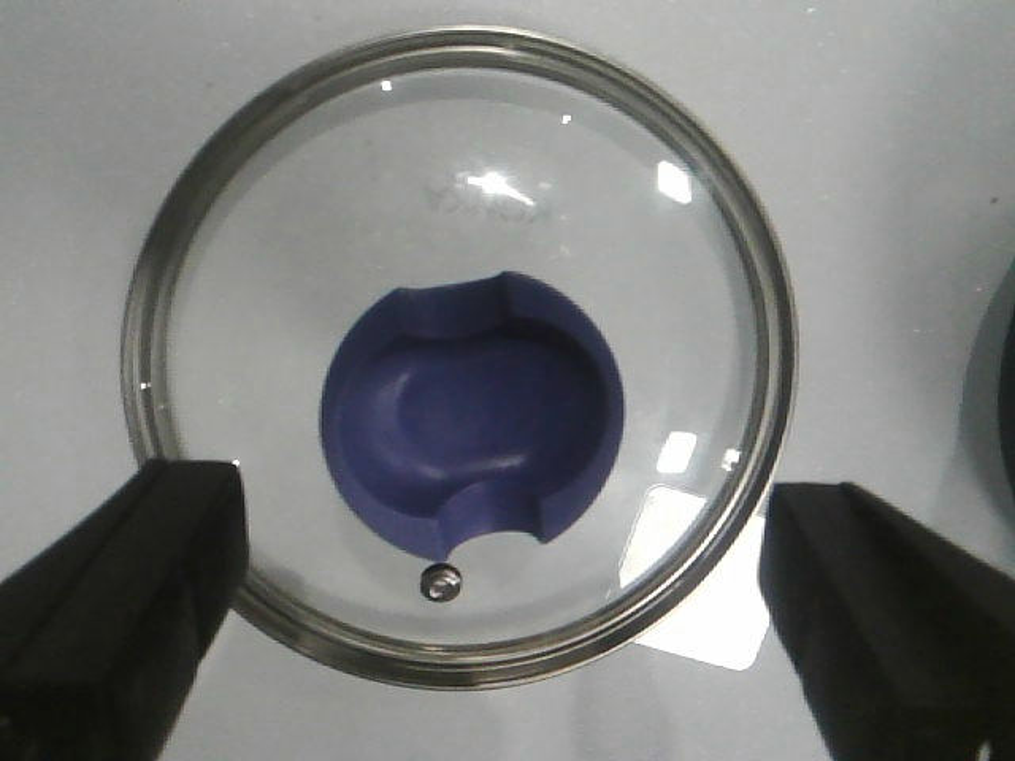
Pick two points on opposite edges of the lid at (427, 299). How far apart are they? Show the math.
True span ≈ 17.7 cm
Edge pixels: (282, 79), (645, 628)
Span in pixels = √((645 - 282)² + (628 - 79)²) = 658 px
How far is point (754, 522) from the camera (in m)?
0.226
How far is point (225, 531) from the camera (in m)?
0.096
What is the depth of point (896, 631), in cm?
7.5
